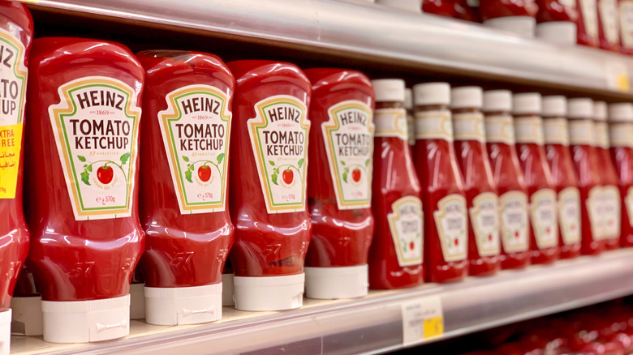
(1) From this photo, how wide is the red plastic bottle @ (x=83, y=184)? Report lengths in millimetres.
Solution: About 71 mm
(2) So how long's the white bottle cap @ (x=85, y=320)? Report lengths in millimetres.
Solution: About 56 mm
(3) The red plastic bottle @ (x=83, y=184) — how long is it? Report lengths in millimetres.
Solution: About 193 mm
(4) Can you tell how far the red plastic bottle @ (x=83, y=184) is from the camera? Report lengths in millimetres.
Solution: About 682 mm
